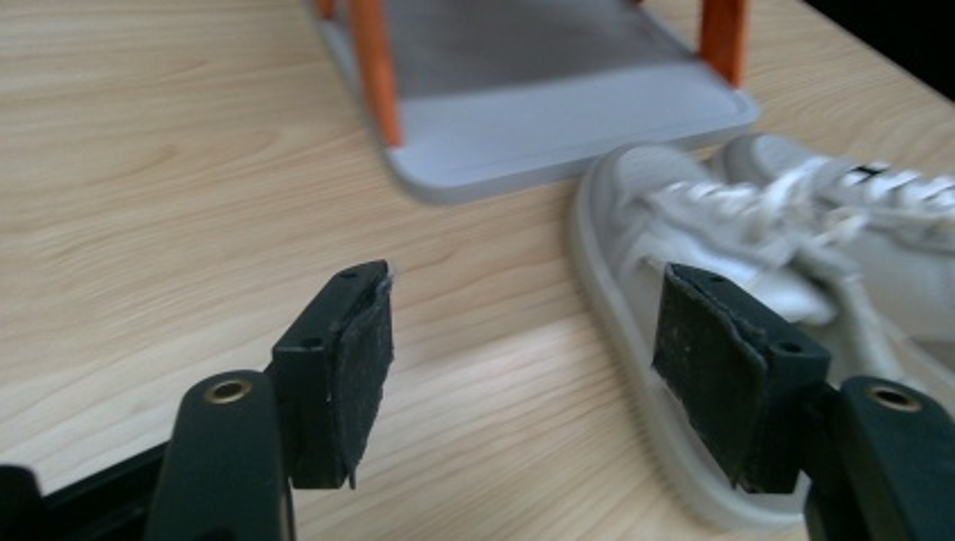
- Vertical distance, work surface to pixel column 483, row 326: 0 millimetres
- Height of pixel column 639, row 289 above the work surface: 32 millimetres
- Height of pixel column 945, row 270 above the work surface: 54 millimetres
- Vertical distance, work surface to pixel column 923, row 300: 42 millimetres
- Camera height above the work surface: 167 millimetres
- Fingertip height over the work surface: 74 millimetres
